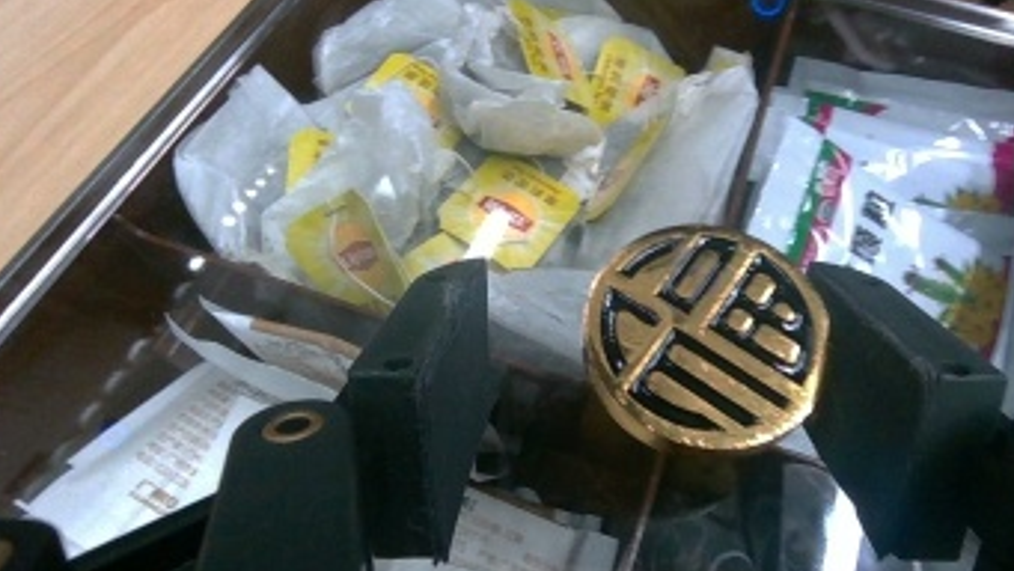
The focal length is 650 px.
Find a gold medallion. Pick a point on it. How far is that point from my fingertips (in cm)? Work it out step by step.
Where the fingertips would meet: at (640, 331), depth ≈ 11.4 cm
Gold medallion: at (706, 310), depth ≈ 7.5 cm
Ahead = object depth - fingertip depth = 7.5 - 11.4 = -3.9 cm
Right of the fingertips ≈ 0.4 cm
Down from the fingertips ≈ -0.5 cm
Distance = √(ahead² + right² + down²) = √((-3.9)² + 0.4² + (-0.5)²) = 4.0 cm
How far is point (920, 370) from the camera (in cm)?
6.8
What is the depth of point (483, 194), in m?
0.165
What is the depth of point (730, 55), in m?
0.182
